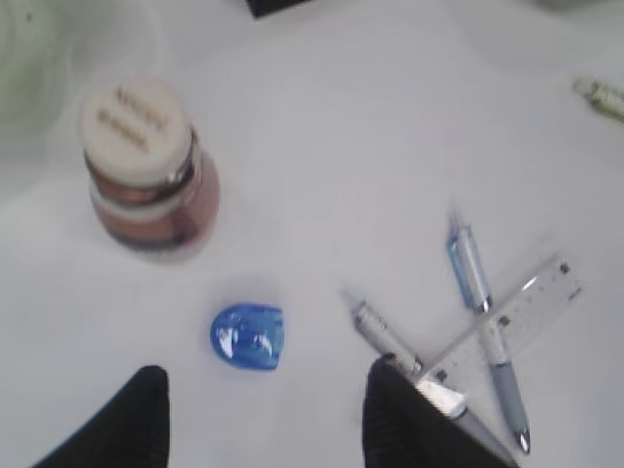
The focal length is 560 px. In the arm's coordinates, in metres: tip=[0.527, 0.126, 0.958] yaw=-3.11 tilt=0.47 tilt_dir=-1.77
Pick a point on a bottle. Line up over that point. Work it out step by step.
Bottle: at (154, 188)
Where the gripper would land: (222, 344)
Gap right in the picture ≈ -0.029 m
Gap up in the picture ≈ 0.059 m
Picture right, in the arm's axes = (cos(yaw), sin(yaw)) = (cos(-3.11), sin(-3.11)) = (-1.000, -0.032)
Picture up, in the arm's axes = (-sin(yaw), cos(yaw)) = (0.032, -1.000)
Move = gap right * picture right + gap up * picture up = -0.029 * (-1.000, -0.032) + 0.059 * (0.032, -1.000) = (0.031, -0.058) m
Target = tip + move = (0.527, 0.126) + (0.031, -0.058) = (0.558, 0.068) m
Length of the move = sqrt(0.031^2 + (-0.058)^2) = 0.066 m
Lined up before moving (within 0.02 m)? 0.066 >= 0.02, so no
